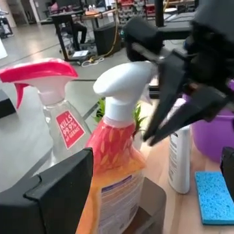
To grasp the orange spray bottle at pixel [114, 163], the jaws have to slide left.
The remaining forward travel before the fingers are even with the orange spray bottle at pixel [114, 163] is 9cm.
